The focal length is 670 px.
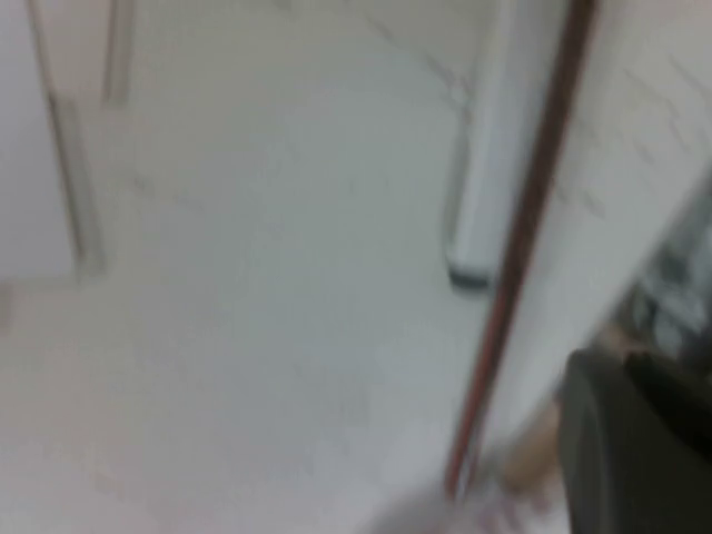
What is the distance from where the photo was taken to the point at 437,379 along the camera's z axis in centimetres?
23.4

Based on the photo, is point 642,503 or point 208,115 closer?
point 642,503

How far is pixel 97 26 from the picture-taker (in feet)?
0.739

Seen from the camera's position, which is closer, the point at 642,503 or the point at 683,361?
the point at 642,503

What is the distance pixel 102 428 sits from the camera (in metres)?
0.256

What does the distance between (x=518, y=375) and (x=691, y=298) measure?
5.9cm

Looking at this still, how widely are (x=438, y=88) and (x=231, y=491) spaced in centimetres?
16.3

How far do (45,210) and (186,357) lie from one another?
0.072 metres

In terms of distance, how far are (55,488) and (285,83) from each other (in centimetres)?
17.9

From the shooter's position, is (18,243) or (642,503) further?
(18,243)

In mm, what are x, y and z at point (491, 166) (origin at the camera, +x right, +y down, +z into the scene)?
(46, -34, 214)

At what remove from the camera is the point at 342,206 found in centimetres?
22.7

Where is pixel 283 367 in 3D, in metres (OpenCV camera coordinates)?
(-0.023, 0.033, 0.241)

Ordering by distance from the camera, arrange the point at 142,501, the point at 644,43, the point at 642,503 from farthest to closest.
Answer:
the point at 142,501 → the point at 644,43 → the point at 642,503

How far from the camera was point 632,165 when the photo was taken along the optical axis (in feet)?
0.697

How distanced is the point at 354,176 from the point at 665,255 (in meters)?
0.102

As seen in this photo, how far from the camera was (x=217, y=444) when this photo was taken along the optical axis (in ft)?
0.822

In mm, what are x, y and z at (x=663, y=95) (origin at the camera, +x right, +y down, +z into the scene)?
(97, -55, 208)

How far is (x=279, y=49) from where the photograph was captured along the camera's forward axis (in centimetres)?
22.0

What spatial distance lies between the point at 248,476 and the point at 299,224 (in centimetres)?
9.7

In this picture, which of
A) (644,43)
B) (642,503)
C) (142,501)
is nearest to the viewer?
(642,503)

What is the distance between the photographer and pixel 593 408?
0.332 feet

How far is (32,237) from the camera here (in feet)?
0.795
